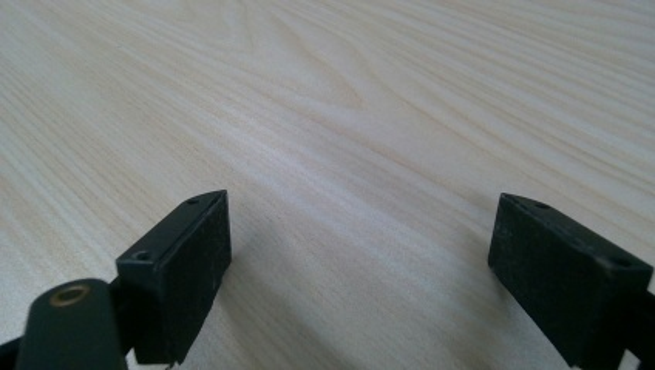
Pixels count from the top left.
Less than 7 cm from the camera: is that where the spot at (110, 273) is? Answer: No.
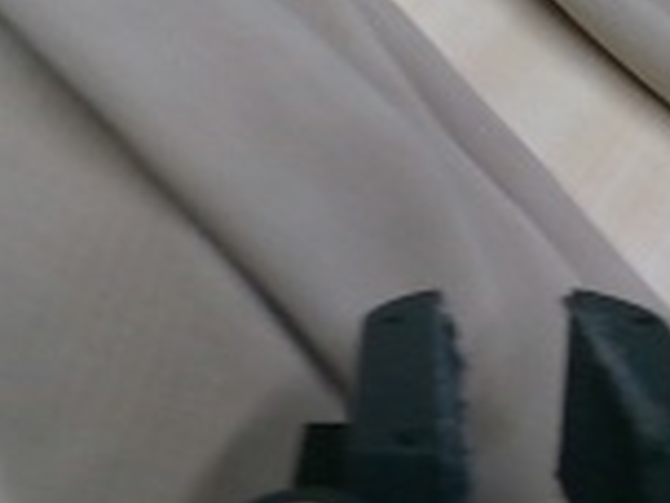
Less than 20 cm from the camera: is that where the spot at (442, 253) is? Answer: Yes.
